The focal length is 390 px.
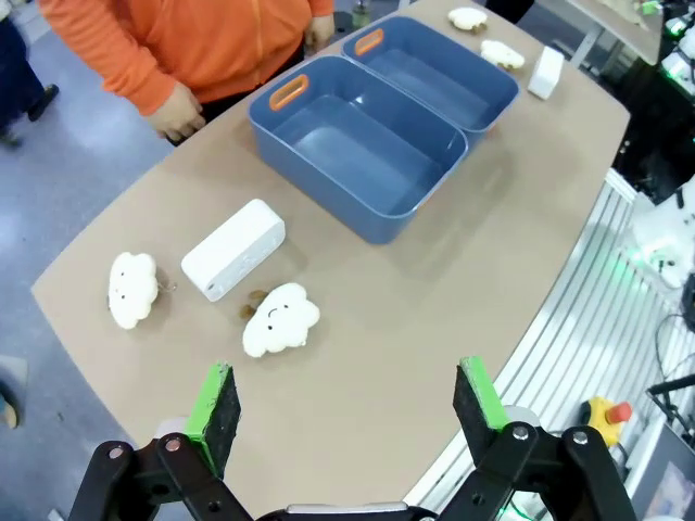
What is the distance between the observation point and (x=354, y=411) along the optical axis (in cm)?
46.9

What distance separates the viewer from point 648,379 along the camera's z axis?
0.67 meters

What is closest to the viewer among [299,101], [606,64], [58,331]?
[58,331]

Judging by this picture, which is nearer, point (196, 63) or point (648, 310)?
point (196, 63)

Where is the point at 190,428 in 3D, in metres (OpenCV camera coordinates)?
(-0.045, 0.046, 0.100)

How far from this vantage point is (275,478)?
0.43 meters

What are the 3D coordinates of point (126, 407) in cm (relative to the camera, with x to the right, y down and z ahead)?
(-28.9, 18.5, 43.7)

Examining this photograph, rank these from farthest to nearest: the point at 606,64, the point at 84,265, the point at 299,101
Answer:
the point at 606,64 → the point at 299,101 → the point at 84,265

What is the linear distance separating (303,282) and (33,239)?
64.64 inches

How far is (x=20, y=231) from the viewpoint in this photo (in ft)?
4.60

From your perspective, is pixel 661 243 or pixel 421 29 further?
pixel 661 243

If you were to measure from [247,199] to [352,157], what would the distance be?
175 mm

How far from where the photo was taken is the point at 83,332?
0.46 metres

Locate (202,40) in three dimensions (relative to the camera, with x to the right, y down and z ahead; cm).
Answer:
(-25.1, -39.2, 57.5)

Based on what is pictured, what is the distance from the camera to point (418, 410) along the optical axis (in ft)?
1.56

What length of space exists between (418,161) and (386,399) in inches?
14.48

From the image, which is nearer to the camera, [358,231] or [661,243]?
[358,231]

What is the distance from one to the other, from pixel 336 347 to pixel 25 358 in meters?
1.52

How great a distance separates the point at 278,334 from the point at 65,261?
36.4cm

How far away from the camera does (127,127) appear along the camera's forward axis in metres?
1.66

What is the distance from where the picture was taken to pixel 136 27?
0.49 m

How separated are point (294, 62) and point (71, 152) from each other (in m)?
1.49

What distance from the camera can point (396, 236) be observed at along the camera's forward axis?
53.4 centimetres
